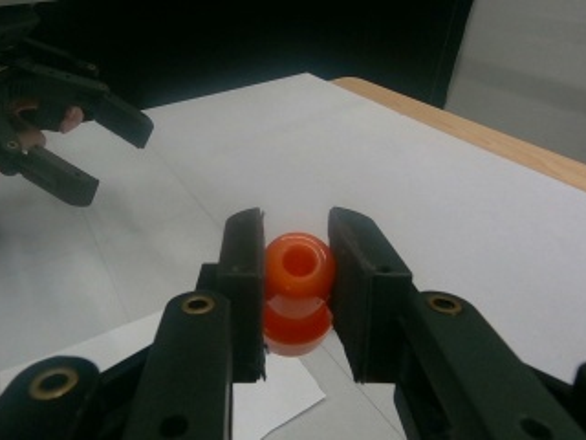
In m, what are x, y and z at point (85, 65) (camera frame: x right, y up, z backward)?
(-0.148, 0.111, -0.271)

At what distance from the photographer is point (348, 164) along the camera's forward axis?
0.410m

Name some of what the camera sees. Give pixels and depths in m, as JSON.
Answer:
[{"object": "orange stamp", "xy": [297, 292], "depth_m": 0.091}]

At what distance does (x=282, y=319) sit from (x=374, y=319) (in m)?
0.027

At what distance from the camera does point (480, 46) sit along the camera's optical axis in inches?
61.81

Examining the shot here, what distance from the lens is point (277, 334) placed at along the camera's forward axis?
94 millimetres

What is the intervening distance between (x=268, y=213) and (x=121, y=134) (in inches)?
5.20

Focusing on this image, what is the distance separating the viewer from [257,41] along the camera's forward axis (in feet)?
2.507

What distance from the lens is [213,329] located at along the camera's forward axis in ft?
0.204

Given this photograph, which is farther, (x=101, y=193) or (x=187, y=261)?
(x=101, y=193)

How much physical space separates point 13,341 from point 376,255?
0.247 meters

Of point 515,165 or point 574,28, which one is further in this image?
point 574,28

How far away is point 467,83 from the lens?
1.664 metres

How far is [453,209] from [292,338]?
29.2cm

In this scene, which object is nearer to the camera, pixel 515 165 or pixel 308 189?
pixel 308 189

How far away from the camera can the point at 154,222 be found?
0.325 metres

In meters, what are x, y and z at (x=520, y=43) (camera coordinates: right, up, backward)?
(0.803, 0.626, -1.466)

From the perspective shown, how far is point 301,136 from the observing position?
1.504ft
